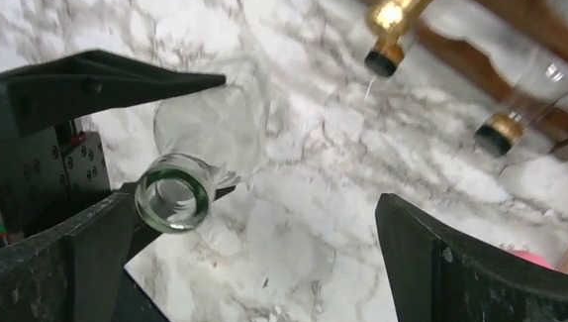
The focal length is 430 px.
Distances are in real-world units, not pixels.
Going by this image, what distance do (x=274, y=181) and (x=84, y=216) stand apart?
0.31 meters

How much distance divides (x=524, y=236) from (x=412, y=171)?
10.8cm

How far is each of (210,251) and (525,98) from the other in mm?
312

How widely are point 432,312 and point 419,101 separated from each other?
337 mm

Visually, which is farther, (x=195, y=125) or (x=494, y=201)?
(x=494, y=201)

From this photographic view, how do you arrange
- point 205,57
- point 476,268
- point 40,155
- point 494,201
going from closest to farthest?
point 476,268 → point 40,155 → point 494,201 → point 205,57

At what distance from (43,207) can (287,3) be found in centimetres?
34.4

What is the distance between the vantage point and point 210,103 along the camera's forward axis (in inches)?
8.98

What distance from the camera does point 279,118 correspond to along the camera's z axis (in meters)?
0.43

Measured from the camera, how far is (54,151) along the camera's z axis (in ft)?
0.66

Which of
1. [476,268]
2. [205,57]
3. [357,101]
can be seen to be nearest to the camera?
[476,268]

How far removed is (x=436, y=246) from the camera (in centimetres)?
9.9

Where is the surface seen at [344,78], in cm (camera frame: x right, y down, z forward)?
(6.0, -8.2, 42.9)

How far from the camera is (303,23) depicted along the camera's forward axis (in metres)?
0.45

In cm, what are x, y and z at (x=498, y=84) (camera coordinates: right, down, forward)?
(18.8, -6.7, 37.8)

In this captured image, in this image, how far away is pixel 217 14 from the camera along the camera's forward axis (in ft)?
1.53

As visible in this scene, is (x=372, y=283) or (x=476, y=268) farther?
(x=372, y=283)

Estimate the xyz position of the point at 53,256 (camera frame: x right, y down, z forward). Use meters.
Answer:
(-0.051, 0.021, 0.093)

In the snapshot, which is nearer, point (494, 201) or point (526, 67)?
point (526, 67)

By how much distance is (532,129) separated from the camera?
0.39 m

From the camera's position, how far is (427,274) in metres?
0.10

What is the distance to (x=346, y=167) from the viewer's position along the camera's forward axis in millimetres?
414

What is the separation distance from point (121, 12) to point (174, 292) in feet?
1.05
